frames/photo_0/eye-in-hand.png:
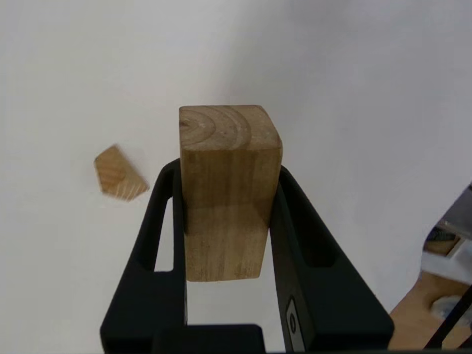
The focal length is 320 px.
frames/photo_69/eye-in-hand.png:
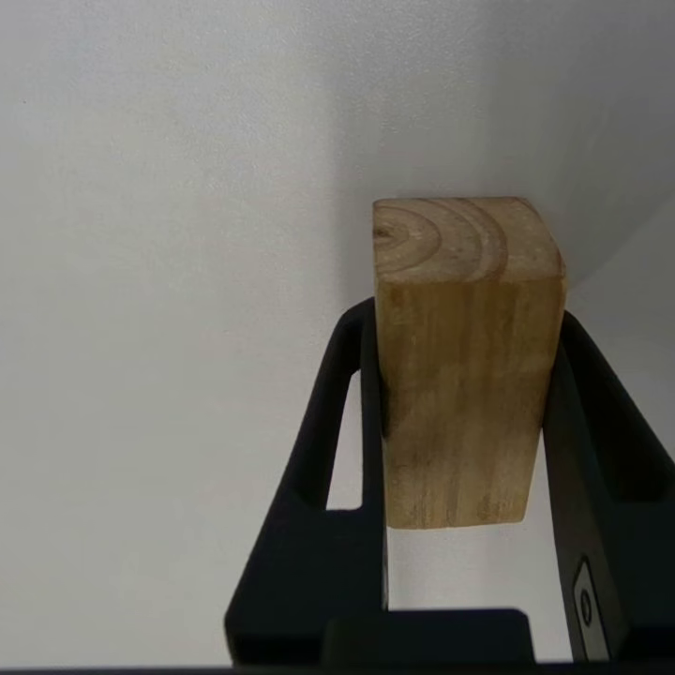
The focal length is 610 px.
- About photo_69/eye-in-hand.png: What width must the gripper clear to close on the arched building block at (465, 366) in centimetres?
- 2.8 centimeters
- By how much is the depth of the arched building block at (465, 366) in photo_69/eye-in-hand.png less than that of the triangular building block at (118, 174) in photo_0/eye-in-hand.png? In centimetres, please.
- 16.3 centimeters
